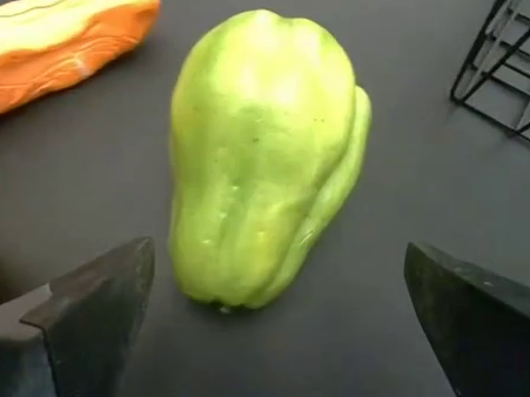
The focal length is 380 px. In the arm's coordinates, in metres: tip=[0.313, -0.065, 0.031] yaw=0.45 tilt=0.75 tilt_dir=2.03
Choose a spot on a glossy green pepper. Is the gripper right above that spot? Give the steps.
Glossy green pepper: pixel (265, 157)
Where the gripper would land: (284, 259)
Offset right in the picture ≈ -0.006 m
Offset up in the picture ≈ 0.026 m
Picture right, in the arm's axes = (cos(yaw), sin(yaw)) = (cos(0.45), sin(0.45)) = (0.900, 0.435)
Picture up, in the arm's axes = (-sin(yaw), cos(yaw)) = (-0.435, 0.900)
Move = offset right × picture right + offset up × picture up = -0.006 × (0.900, 0.435) + 0.026 × (-0.435, 0.900) = (-0.017, 0.021) m
Goal = tip + move = (0.313, -0.065) + (-0.017, 0.021) = (0.296, -0.044) m
Length of the move = √((-0.017)² + 0.021²) = 0.027 m
Lined up (within 0.02 m)? 0.027 ≥ 0.02, so no
